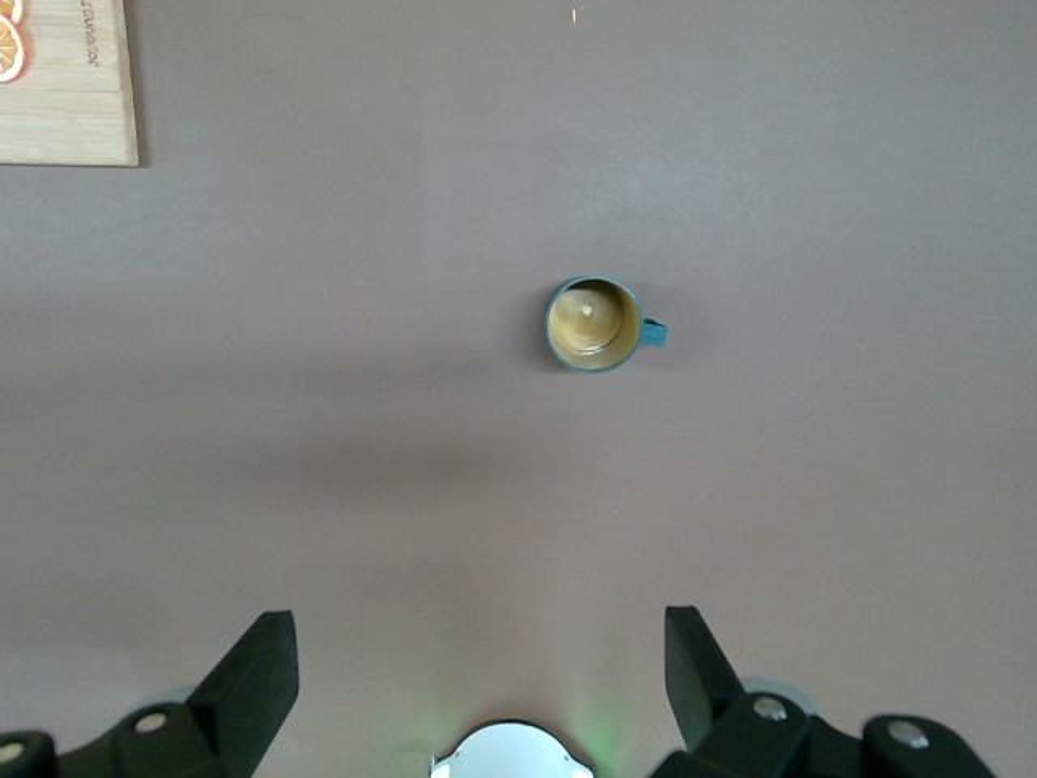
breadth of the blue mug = 0.09 m
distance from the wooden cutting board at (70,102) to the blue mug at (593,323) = 0.54 m
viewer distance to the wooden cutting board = 0.59 m
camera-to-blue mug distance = 0.61 m
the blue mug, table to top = 0.04 m
